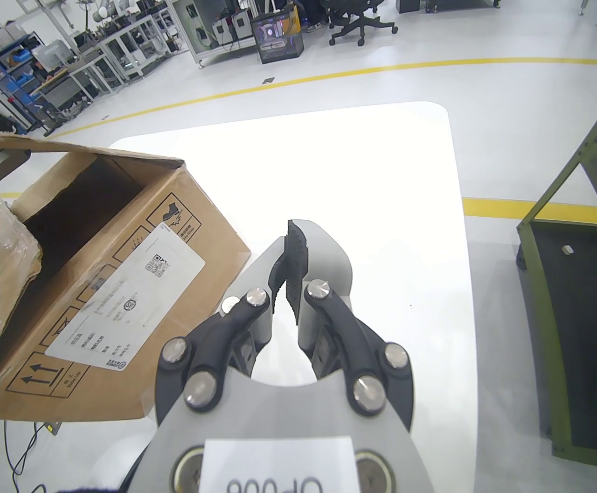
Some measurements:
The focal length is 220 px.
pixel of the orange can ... Not in this picture
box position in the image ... (115,289)
